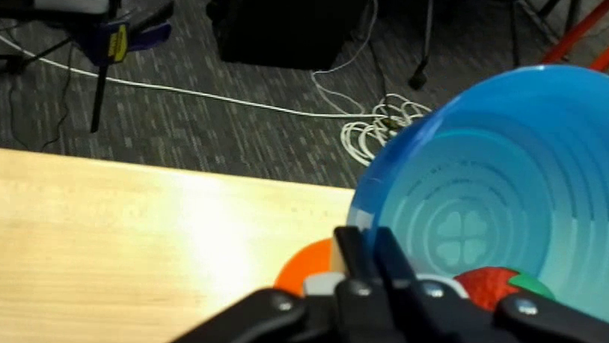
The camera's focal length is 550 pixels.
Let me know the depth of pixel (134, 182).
~34.0 centimeters
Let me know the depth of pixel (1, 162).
~31.0 centimeters
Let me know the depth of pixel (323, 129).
~199.5 centimeters
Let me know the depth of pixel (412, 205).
~20.2 centimeters
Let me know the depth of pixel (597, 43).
~292.3 centimeters
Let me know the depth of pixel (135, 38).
~69.9 centimeters
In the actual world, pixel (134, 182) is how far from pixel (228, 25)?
~173.2 centimeters
